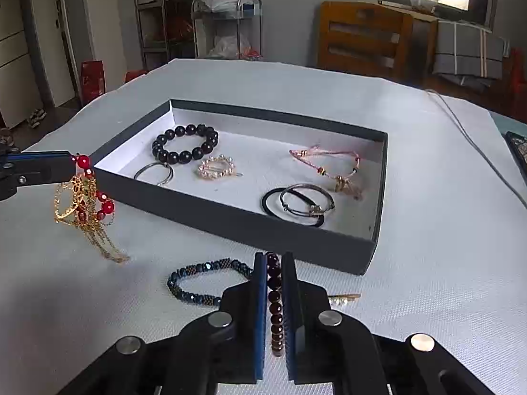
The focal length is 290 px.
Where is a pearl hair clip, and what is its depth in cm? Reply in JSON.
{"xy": [217, 166], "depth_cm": 32.3}
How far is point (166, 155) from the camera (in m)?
0.33
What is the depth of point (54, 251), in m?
0.23
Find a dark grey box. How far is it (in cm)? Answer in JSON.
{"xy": [318, 245], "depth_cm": 20.9}
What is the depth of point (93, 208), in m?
0.17
